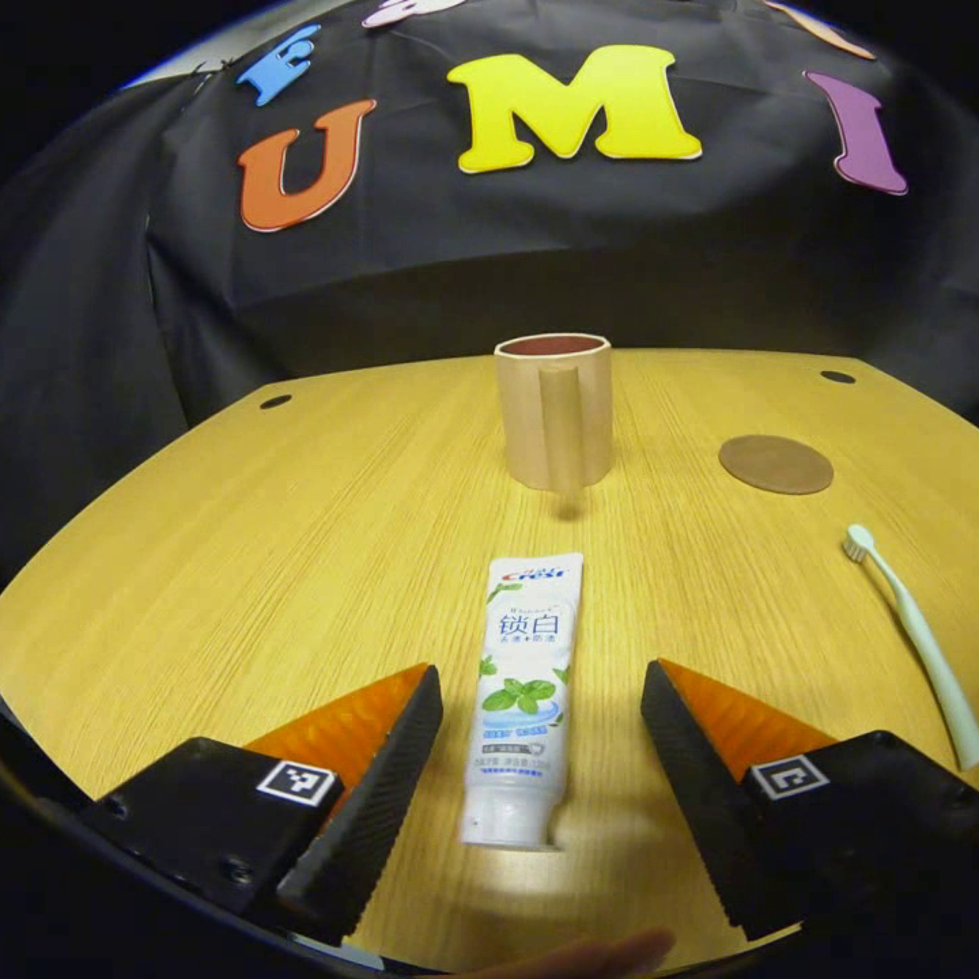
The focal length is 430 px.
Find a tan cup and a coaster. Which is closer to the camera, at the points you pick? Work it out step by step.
Tan cup: pixel (556, 392), depth ≈ 24.0 cm
Coaster: pixel (774, 464), depth ≈ 31.0 cm
Depths: 24.0 < 31.0
Answer: tan cup
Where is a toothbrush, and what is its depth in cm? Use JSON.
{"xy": [858, 541], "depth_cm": 19.9}
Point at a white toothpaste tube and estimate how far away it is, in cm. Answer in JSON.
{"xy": [514, 777], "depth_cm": 11.3}
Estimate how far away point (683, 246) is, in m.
0.47
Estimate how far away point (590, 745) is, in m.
0.14
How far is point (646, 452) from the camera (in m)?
0.34
